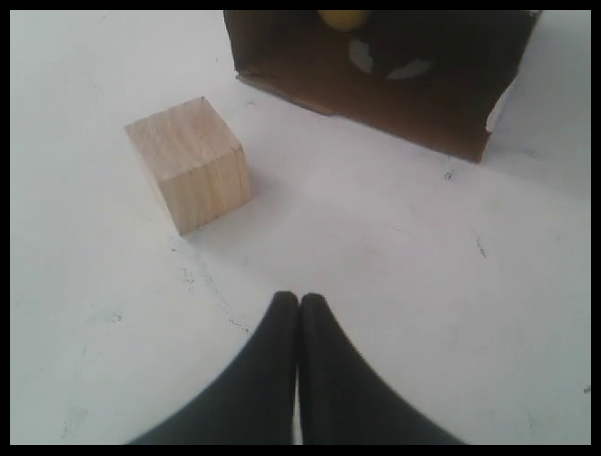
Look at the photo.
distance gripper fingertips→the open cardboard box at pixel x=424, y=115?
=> 32.2 centimetres
